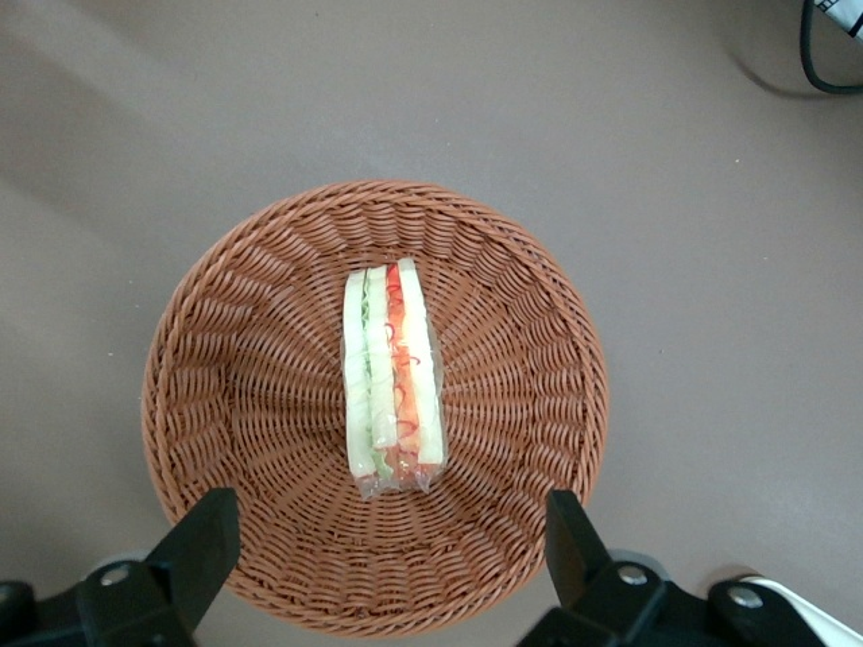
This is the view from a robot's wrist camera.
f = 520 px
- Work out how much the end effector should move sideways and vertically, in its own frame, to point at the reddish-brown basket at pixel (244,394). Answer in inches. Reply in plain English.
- To line the gripper up with the reddish-brown basket at pixel (244,394) in its own frame, it should move 4.7 inches to the left and 1.0 inches down.
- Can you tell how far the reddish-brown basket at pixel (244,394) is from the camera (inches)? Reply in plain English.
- The reddish-brown basket is at a depth of 14.2 inches.
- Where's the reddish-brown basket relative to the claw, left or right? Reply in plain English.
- Compared with the jaws, the reddish-brown basket is off to the left.
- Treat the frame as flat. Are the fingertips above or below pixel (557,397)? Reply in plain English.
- The fingertips appear below pixel (557,397) in the frame.
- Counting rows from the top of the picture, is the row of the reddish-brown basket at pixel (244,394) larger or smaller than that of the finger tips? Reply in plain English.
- The row number is smaller for the reddish-brown basket at pixel (244,394).
